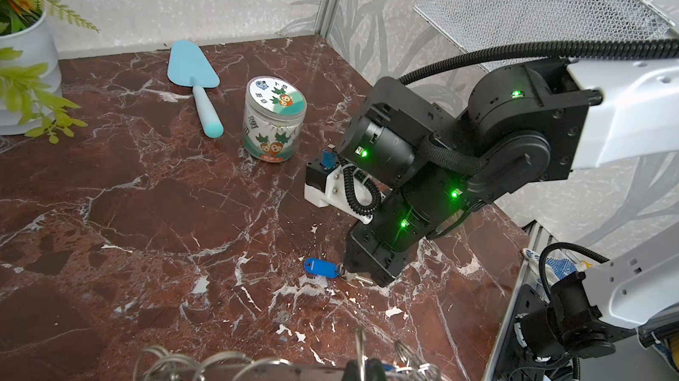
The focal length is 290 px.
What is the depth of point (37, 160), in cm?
31.6
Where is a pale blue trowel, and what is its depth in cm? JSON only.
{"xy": [192, 73], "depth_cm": 46.6}
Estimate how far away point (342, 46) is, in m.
0.791
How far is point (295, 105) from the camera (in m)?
0.412
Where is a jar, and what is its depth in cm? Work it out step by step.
Location: (274, 100)
Endpoints: (244, 113), (300, 126)
Size in pixels = √((300 - 244)² + (126 - 113)²) = 57 px
Real size ≈ 7.9 cm
Distance = focal length × real size / size in pixels = 290 × 7.9 / 57 = 40.2 cm
